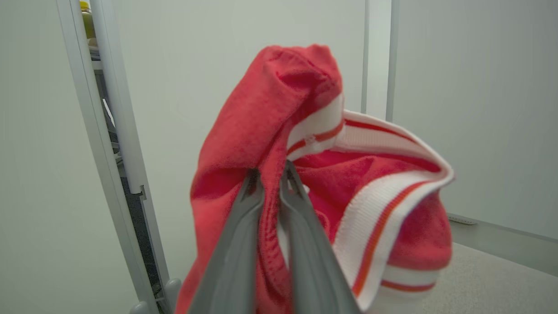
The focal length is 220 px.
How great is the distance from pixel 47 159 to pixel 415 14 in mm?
1023

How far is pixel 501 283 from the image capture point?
1.096ft

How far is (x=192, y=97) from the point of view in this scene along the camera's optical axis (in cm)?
53.4

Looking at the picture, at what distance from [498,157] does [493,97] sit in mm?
179

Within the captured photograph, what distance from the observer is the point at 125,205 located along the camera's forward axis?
0.460 metres

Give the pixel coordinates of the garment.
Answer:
(241, 144)

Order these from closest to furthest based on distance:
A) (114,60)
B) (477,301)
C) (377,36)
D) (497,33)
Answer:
(477,301) → (114,60) → (497,33) → (377,36)

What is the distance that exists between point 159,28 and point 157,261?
530 mm

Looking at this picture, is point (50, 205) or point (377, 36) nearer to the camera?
point (50, 205)

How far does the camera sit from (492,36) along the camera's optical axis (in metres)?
0.593

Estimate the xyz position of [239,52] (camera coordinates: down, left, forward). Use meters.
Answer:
(-0.259, 0.098, 0.559)

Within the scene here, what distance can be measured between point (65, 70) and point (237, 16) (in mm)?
368

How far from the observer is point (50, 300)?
367 millimetres

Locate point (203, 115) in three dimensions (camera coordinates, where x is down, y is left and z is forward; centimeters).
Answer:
(-10.4, 18.8, 55.8)

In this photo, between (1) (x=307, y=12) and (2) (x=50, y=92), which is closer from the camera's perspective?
(2) (x=50, y=92)

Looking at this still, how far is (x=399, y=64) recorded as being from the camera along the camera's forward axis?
0.779 m

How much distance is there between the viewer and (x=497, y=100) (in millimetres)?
615

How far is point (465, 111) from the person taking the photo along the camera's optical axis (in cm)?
67.4
